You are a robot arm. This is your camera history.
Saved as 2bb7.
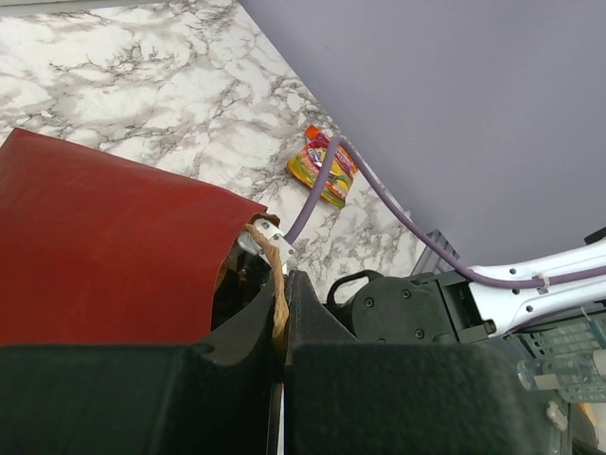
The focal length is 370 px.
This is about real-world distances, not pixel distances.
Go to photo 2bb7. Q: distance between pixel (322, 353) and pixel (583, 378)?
~1.029 metres

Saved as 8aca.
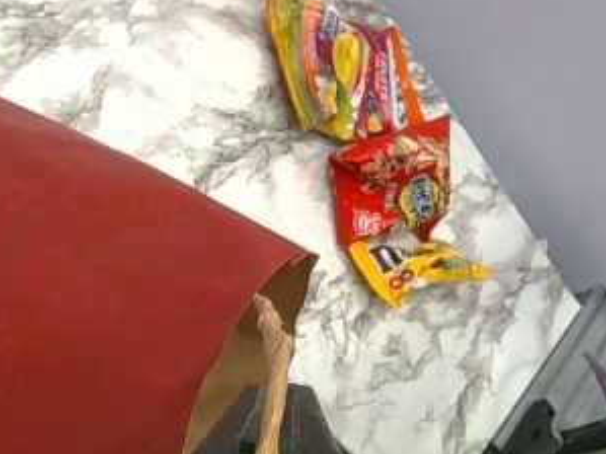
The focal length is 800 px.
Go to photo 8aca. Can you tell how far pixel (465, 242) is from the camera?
~0.770 metres

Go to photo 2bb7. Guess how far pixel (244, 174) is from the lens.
~0.619 metres

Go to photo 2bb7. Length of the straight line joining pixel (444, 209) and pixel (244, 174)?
~0.481 metres

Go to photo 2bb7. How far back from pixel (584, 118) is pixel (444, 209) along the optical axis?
~0.218 metres

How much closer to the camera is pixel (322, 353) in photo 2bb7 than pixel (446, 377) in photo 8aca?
0.644 metres

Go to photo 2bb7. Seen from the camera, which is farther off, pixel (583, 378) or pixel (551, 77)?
pixel (583, 378)

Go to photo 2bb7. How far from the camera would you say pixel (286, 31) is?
~0.832 metres

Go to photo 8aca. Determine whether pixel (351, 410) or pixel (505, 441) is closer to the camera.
pixel (351, 410)

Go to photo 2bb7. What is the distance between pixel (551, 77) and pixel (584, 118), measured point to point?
~0.091 metres

